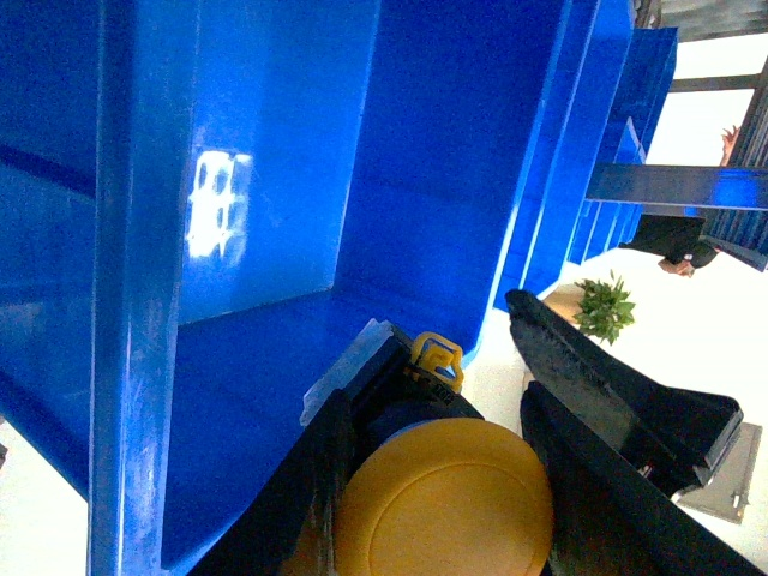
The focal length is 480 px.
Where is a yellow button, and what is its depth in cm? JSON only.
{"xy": [451, 498], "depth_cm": 7.6}
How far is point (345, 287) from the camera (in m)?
0.51
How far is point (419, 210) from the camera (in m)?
0.45
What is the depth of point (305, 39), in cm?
38.2
